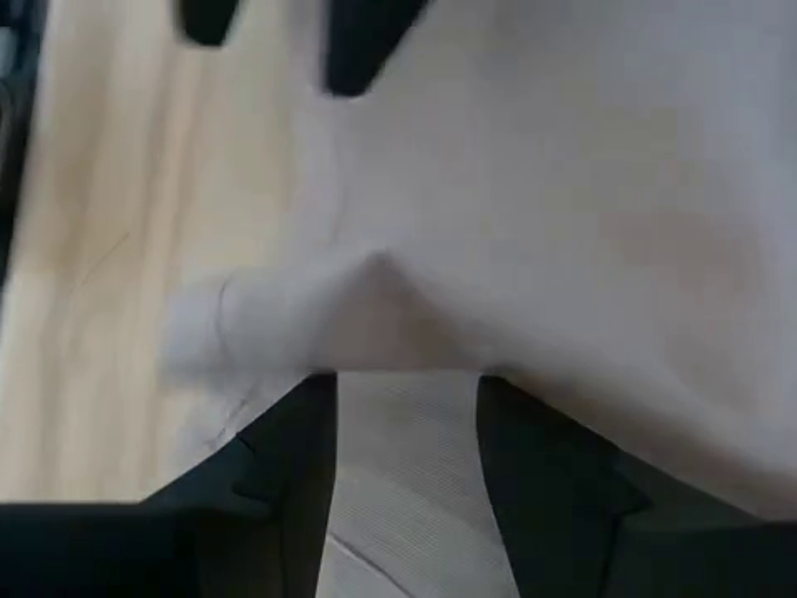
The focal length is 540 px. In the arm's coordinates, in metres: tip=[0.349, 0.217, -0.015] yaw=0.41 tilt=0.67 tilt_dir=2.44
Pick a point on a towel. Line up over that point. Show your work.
Towel: at (376, 291)
Where the gripper would land: (418, 394)
Offset right in the picture: about -0.008 m
Offset up in the picture: about 0.022 m
Picture right, in the arm's axes = (cos(yaw), sin(yaw)) = (cos(0.41), sin(0.41)) = (0.917, 0.399)
Picture up, in the arm's axes = (-sin(yaw), cos(yaw)) = (-0.399, 0.917)
Move = offset right * picture right + offset up * picture up = -0.008 * (0.917, 0.399) + 0.022 * (-0.399, 0.917) = (-0.016, 0.017) m
Goal = tip + move = (0.349, 0.217) + (-0.016, 0.017) = (0.333, 0.234) m
Distance to move = sqrt((-0.016)^2 + 0.017^2) = 0.023 m
Lined up to begin with (within 0.02 m)? 0.023 >= 0.02, so no
